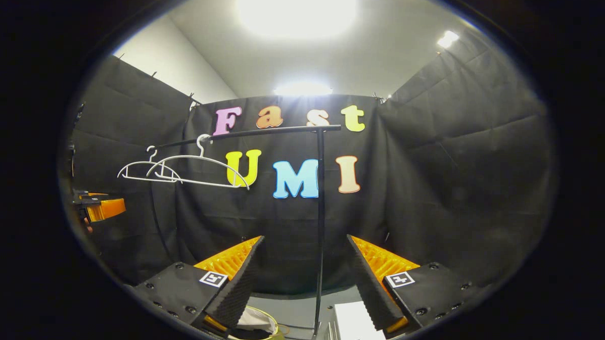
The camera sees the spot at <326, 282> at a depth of 1024mm.
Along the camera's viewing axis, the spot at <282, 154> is 1185mm out.
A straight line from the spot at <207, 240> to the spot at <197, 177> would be 583mm long.
